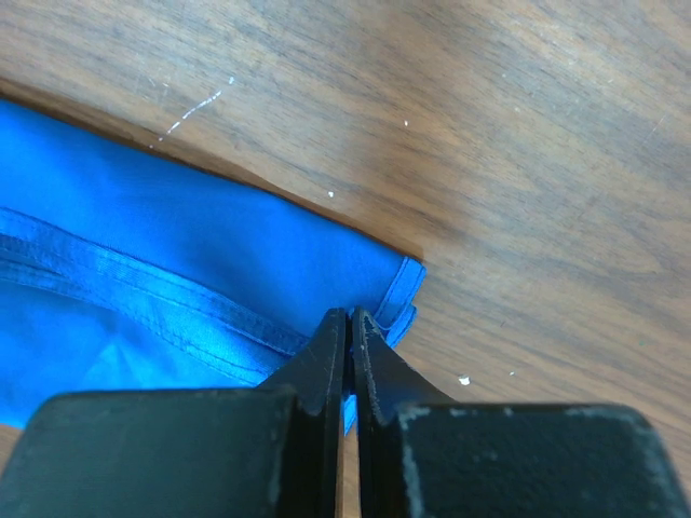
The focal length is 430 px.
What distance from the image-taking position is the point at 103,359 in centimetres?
21.6

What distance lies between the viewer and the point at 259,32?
0.138 meters

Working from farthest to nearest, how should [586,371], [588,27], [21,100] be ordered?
1. [586,371]
2. [21,100]
3. [588,27]

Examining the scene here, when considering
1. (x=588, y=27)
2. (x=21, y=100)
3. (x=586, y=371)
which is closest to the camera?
(x=588, y=27)

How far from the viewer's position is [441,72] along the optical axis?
13.7cm

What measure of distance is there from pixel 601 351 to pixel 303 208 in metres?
0.138

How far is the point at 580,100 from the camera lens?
0.135 meters

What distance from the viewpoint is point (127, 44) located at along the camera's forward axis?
5.74 inches

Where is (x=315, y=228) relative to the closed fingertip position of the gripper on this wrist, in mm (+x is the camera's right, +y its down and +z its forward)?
(-14, -33, 17)

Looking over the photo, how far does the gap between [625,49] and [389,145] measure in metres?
0.077

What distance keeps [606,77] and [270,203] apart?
0.121 m

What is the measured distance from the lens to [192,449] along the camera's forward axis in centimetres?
3.1

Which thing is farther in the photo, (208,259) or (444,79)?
(208,259)

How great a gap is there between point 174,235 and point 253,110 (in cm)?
6.0

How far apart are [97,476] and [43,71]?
0.179m

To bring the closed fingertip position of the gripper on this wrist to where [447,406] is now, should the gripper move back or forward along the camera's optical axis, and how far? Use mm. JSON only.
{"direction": "back", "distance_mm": 116}

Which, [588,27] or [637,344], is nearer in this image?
[588,27]

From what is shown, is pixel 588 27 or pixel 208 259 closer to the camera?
pixel 588 27

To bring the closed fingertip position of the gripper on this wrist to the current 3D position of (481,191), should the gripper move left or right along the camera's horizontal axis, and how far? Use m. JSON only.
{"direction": "right", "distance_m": 0.047}

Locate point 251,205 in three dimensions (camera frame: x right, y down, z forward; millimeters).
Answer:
(-40, -23, 165)

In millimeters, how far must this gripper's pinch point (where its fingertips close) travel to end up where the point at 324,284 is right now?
28

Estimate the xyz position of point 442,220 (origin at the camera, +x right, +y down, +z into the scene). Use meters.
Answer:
(0.033, -0.017, 0.160)

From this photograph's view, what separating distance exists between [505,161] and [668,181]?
0.055 metres

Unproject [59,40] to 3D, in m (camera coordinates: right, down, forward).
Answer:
(-0.104, -0.079, 0.148)

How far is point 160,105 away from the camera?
15.4cm

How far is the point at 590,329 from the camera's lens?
0.174m

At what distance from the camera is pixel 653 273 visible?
0.159m
